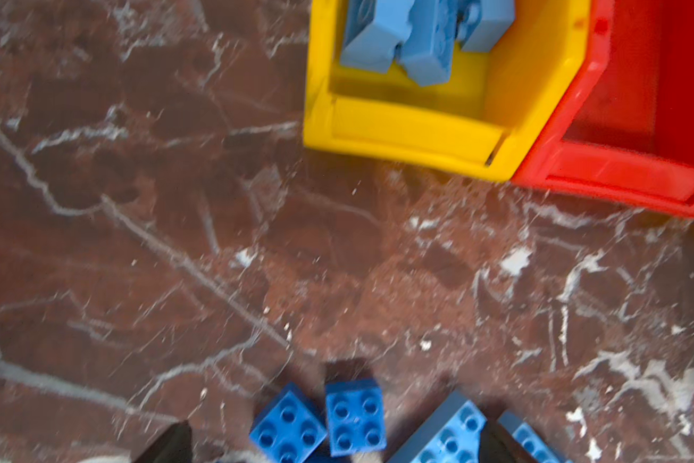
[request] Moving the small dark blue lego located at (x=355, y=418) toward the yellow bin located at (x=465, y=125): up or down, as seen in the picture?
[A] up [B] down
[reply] [A]
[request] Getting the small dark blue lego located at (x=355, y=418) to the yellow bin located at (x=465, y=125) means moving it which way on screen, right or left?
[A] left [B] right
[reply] [B]
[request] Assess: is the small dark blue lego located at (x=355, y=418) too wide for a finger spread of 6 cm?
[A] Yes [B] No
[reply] [B]
